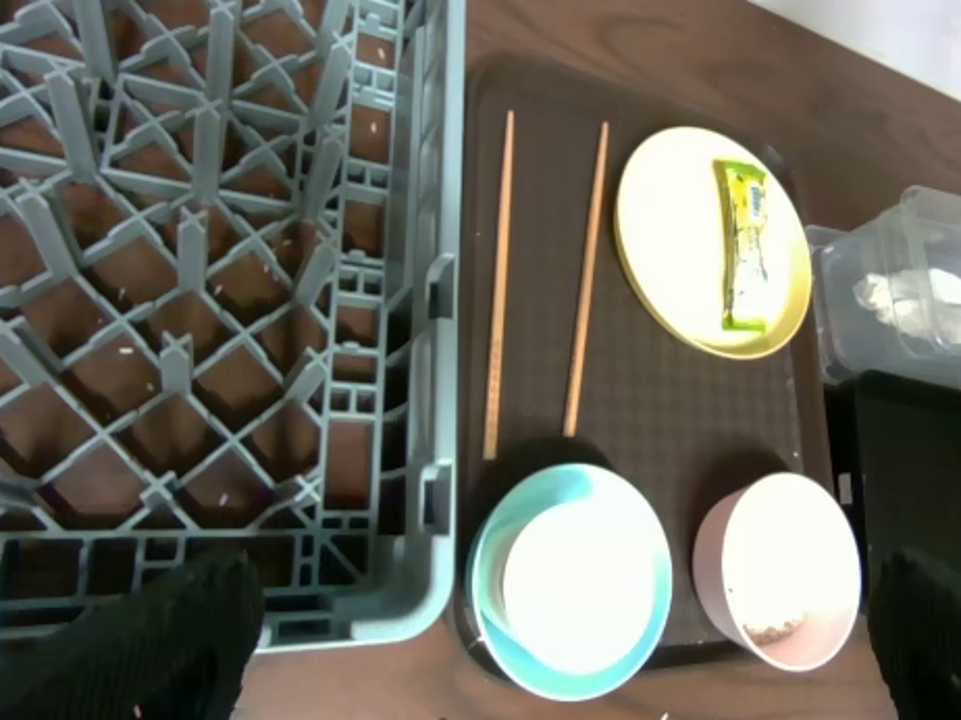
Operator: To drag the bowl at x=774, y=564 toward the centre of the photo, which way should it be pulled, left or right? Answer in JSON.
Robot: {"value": "left"}
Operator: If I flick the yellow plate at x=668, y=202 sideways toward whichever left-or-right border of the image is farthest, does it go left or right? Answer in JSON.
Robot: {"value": "left"}
